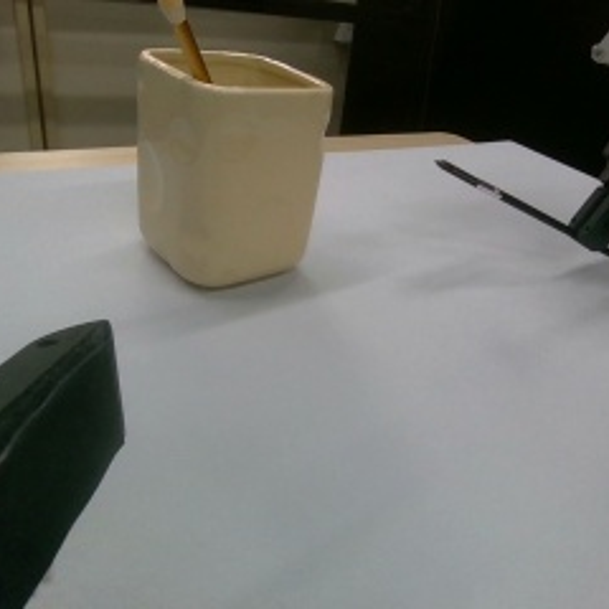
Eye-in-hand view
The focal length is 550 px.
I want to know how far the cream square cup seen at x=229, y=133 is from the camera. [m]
approx. 0.254 m
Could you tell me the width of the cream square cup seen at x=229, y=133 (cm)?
approx. 9.9 cm
